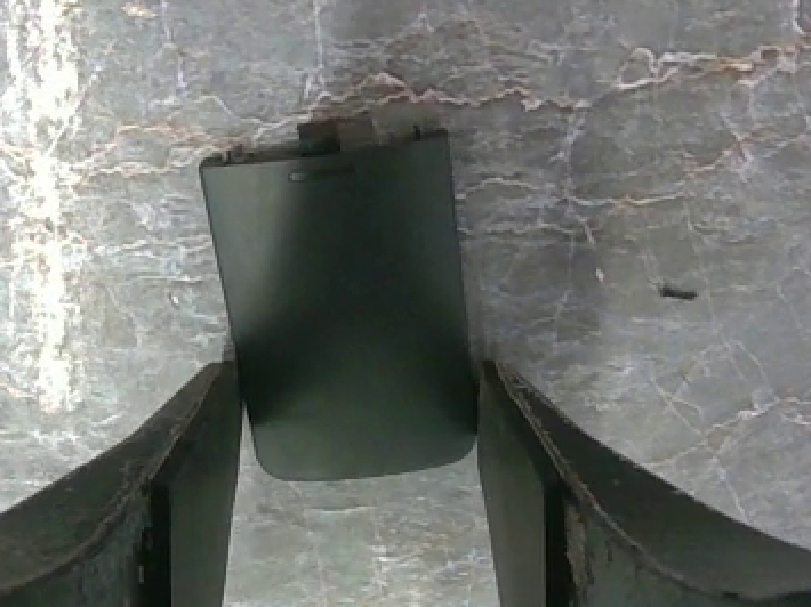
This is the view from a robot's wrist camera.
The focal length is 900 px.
**Question:** How long is the small black cover, measured along its longest visible side? Answer in inches.
**Answer:** About 2.3 inches.

**Question:** In this image, is the small black cover narrower than 0.6 inches?
**Answer:** No.

**Question:** Camera-to-small black cover range? Answer in inches.
**Answer:** About 5.5 inches.

